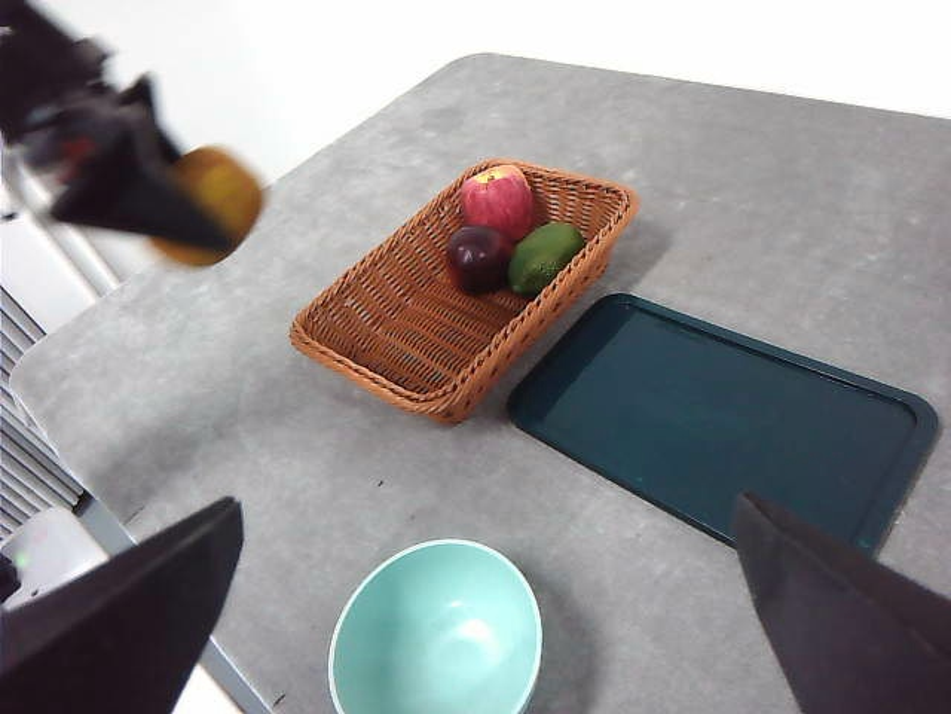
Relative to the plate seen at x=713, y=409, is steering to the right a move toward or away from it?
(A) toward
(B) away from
A
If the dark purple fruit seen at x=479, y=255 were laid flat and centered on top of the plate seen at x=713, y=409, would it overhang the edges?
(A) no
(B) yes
A
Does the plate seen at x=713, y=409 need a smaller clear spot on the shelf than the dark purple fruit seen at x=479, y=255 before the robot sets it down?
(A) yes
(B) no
B
